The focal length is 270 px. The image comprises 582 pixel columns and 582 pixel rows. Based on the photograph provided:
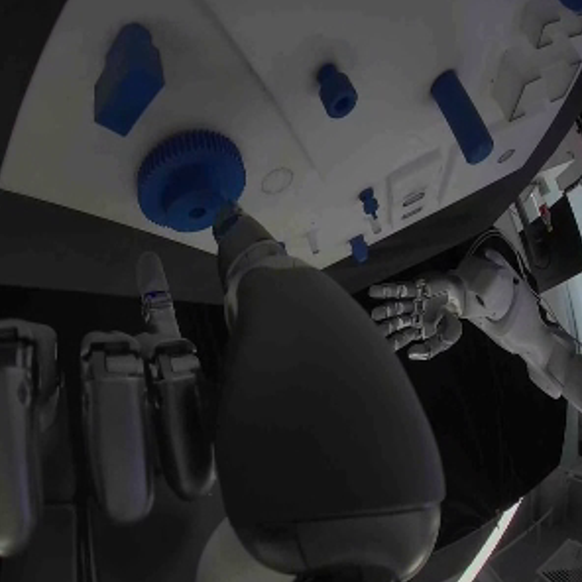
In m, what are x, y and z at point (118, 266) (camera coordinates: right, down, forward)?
(-0.150, -0.019, 0.200)

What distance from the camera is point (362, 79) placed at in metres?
0.107

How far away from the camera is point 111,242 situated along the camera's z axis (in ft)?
0.547

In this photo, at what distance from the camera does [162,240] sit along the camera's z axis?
193 millimetres

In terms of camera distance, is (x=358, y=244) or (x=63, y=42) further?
(x=358, y=244)

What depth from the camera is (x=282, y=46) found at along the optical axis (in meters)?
0.081

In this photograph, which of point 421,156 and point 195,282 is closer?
point 421,156

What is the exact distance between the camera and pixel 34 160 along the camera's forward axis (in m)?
0.077

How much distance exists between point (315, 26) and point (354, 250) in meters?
0.274

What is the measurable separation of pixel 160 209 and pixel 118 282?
0.456ft

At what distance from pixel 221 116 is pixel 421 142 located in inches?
6.49

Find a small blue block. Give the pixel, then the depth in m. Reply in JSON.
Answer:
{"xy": [126, 75], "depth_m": 0.054}

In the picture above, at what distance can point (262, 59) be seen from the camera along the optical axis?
8.3 centimetres

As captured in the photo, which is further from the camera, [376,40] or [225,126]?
[225,126]

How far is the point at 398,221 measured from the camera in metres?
0.315

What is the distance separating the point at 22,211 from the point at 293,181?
0.182 meters

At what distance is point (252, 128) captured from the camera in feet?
0.426

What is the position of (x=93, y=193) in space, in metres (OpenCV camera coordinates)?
(-0.107, -0.046, 0.116)
